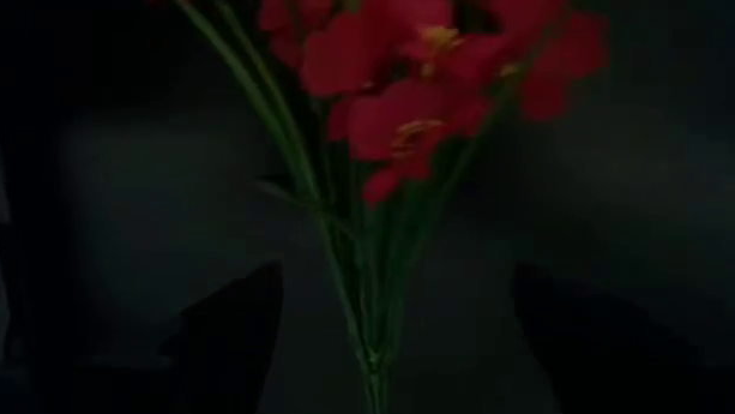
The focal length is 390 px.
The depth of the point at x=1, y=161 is 15.0 cm.
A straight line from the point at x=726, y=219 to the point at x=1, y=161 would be 30.1 cm long.
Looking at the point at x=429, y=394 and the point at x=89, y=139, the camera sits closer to the point at x=89, y=139.
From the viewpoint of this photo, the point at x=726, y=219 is 16.8 cm away.
